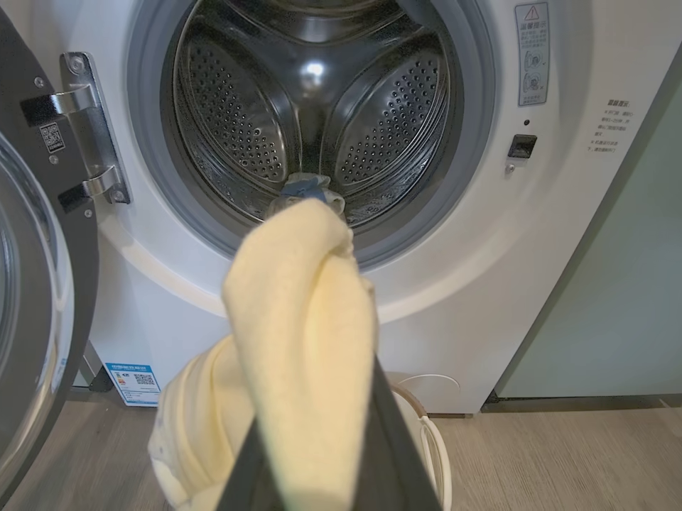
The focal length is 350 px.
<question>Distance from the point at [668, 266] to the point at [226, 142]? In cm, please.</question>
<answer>55.0 cm</answer>
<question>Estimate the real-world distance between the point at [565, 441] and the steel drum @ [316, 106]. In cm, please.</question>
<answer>68.7 cm</answer>
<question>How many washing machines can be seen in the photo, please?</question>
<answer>Just one</answer>
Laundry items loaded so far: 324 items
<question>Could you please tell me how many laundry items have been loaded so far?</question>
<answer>So far, 324 laundry items have been loaded.</answer>
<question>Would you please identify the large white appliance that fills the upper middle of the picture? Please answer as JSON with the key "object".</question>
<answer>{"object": "washing machine"}</answer>
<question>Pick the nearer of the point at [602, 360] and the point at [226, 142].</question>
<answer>The point at [226, 142]</answer>
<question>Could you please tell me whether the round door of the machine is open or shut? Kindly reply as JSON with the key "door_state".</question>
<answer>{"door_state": "open"}</answer>
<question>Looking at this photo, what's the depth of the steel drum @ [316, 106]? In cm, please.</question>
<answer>37.8 cm</answer>
